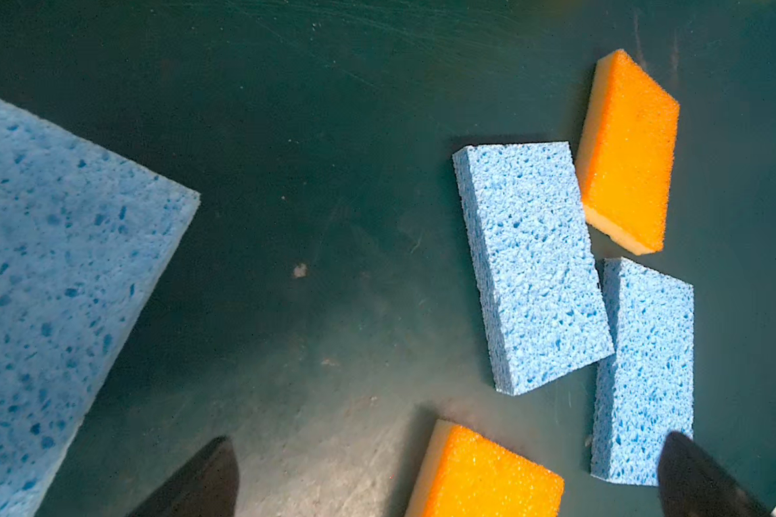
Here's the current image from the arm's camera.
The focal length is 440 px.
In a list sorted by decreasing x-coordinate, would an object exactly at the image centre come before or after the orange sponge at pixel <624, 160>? after
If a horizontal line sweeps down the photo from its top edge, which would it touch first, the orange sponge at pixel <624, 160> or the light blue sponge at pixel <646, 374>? the orange sponge
